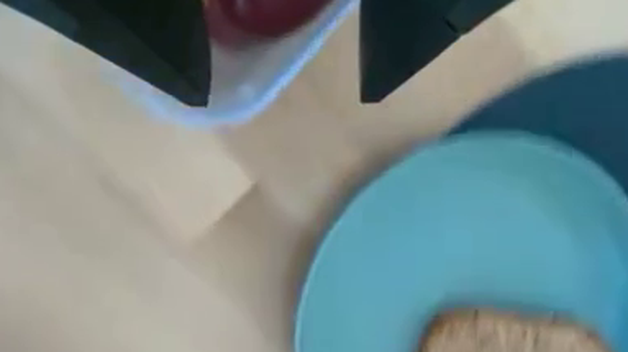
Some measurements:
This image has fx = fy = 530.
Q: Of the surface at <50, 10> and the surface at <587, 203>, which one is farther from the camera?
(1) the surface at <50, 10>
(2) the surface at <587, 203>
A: 2
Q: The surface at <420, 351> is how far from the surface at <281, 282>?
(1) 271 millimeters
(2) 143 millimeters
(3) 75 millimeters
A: 3
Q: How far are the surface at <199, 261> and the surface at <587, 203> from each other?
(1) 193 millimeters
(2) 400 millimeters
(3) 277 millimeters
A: 1
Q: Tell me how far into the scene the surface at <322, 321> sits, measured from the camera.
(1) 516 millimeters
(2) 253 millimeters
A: 2
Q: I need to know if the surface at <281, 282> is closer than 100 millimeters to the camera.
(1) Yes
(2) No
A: 2
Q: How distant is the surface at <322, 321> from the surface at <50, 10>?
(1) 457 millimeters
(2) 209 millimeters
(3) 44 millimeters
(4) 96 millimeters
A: 2
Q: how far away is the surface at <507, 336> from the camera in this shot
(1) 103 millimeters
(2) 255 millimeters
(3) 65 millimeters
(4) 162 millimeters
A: 2
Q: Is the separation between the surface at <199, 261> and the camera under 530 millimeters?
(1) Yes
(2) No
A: 1
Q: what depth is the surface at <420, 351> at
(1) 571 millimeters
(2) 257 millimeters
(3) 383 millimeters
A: 2
